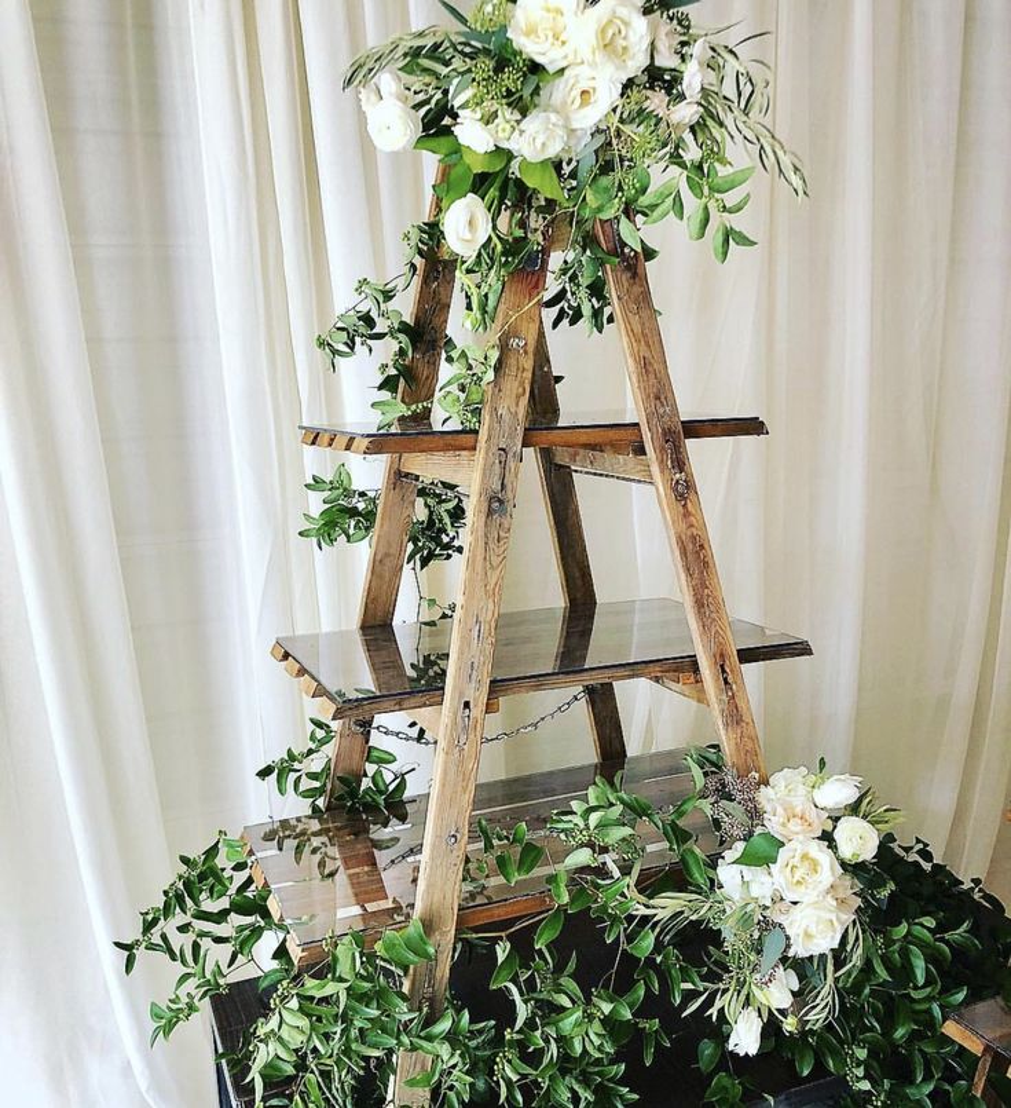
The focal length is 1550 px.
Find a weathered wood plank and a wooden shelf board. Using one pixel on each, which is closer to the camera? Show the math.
Weathered wood plank: pixel (472, 643), depth: about 178.8 cm
Wooden shelf board: pixel (517, 655), depth: about 197.3 cm
Depths: 178.8 < 197.3
Answer: weathered wood plank
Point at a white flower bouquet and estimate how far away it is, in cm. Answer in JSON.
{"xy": [780, 896], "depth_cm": 182.1}
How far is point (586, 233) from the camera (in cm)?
176.6
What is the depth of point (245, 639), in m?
2.348
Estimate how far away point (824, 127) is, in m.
2.566
